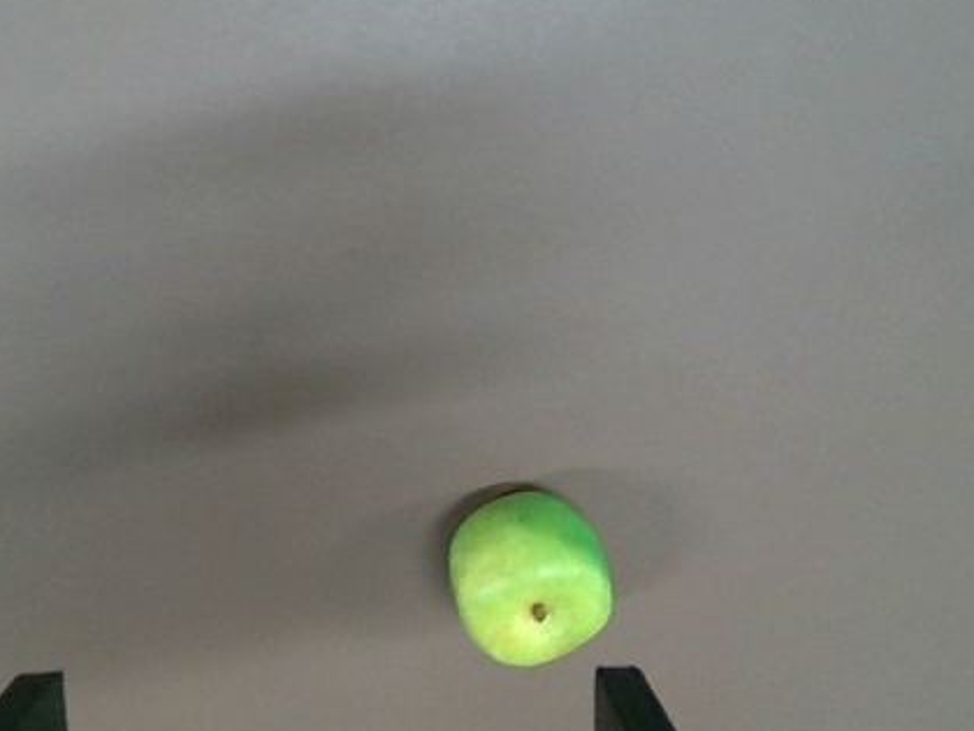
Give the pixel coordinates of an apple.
column 529, row 576
